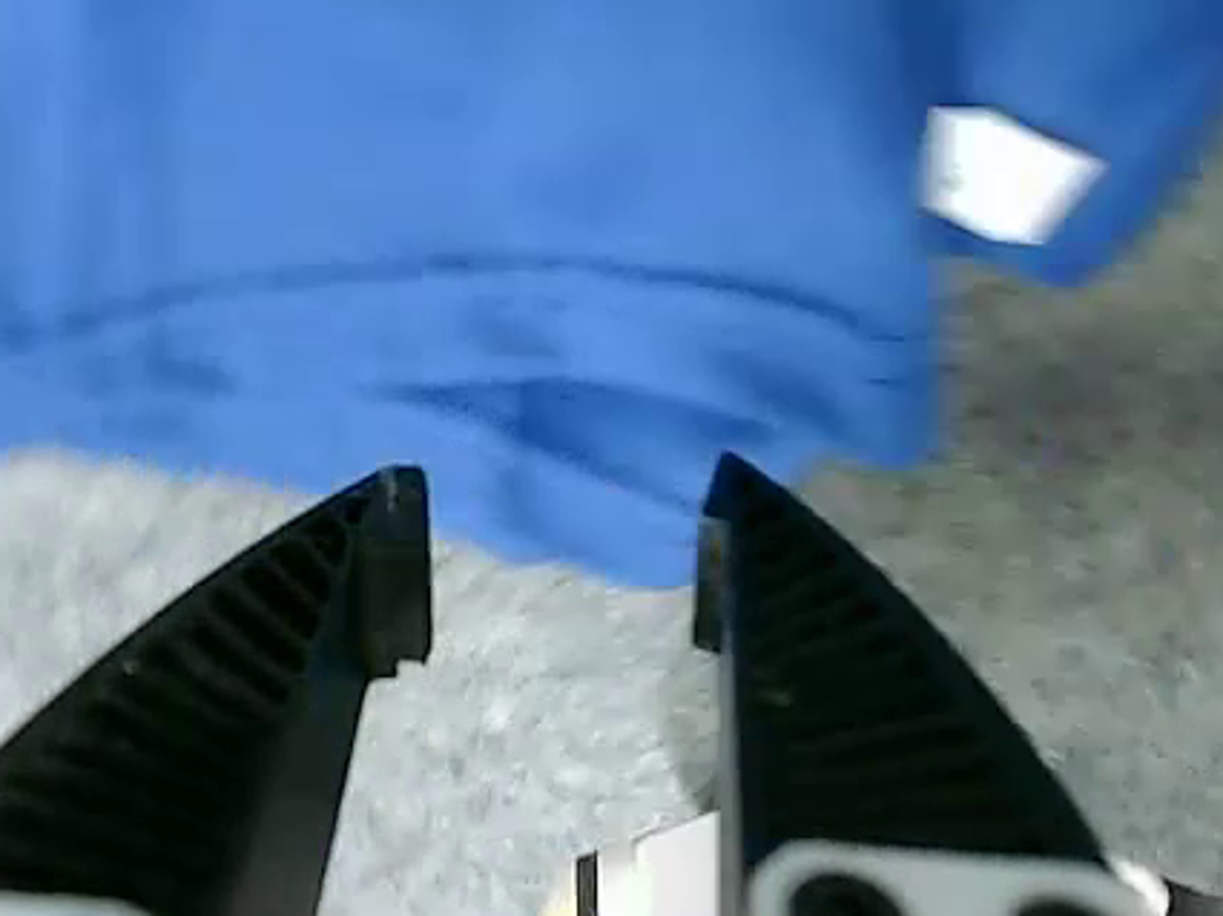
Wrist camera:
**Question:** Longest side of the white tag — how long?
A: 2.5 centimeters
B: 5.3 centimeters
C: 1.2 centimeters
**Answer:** A

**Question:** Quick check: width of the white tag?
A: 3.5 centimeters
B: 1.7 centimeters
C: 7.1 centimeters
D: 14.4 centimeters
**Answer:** B

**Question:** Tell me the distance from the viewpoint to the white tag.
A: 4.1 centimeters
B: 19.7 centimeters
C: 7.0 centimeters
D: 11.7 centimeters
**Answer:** B

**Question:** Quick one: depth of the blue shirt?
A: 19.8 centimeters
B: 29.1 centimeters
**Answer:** A

